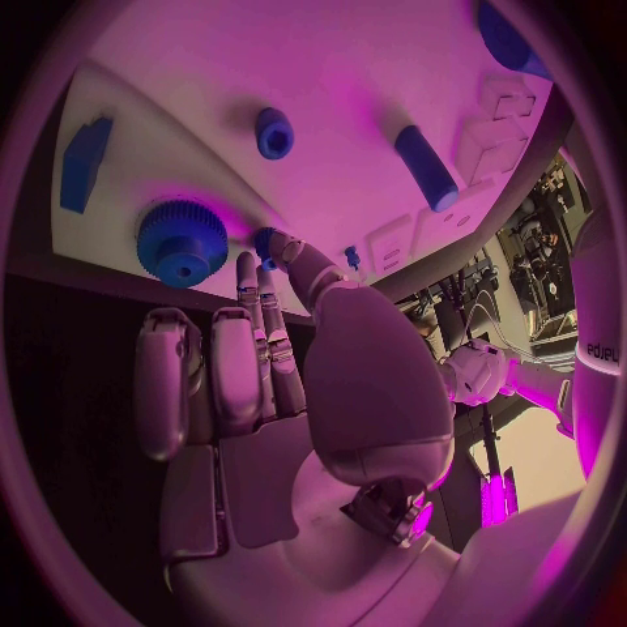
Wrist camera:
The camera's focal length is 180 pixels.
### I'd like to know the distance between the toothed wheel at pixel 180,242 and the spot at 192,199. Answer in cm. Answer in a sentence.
The direct distance between the toothed wheel at pixel 180,242 and the spot at 192,199 works out to 2.1 cm.

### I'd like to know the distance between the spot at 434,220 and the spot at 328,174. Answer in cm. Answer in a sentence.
The direct distance between the spot at 434,220 and the spot at 328,174 works out to 15.6 cm.

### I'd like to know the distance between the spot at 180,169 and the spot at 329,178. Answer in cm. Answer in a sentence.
The direct distance between the spot at 180,169 and the spot at 329,178 works out to 8.0 cm.

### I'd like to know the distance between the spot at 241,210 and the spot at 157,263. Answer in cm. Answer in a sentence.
The direct distance between the spot at 241,210 and the spot at 157,263 works out to 5.9 cm.

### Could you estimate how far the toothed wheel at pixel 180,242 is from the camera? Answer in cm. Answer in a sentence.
Relative to the camera, the toothed wheel at pixel 180,242 sits at a depth of 8.2 cm.

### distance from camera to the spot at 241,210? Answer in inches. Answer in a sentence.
In this image, the depth of the spot at 241,210 is roughly 4.0 in.

